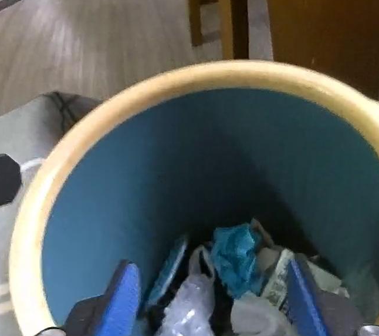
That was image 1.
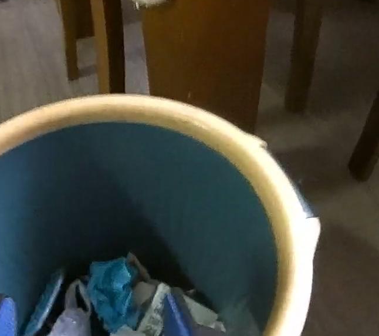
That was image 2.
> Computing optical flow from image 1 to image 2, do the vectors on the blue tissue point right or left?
Left
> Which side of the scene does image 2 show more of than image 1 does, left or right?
Right
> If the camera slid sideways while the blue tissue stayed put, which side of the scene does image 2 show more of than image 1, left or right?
Right
